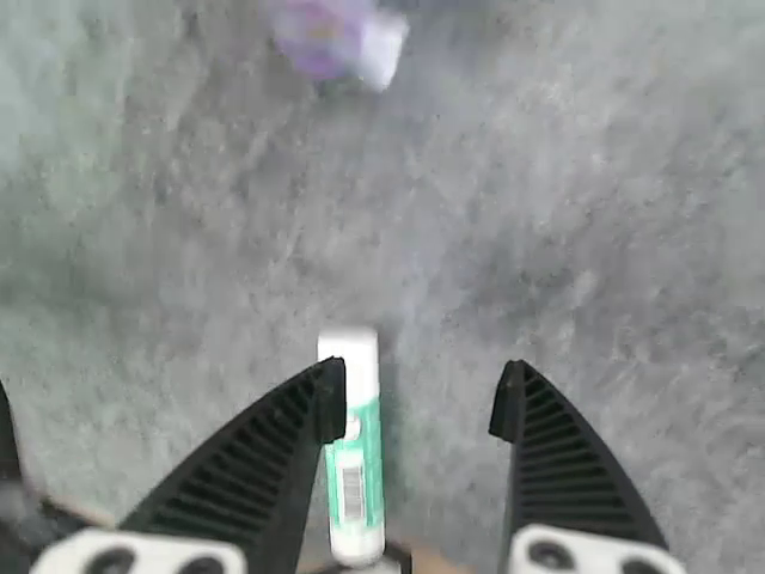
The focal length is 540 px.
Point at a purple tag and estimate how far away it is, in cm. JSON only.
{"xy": [336, 29], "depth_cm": 17.4}
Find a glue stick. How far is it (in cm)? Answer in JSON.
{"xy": [349, 480], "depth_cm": 17.9}
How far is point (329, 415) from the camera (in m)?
0.118
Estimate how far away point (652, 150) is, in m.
0.177
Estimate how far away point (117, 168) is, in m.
0.181
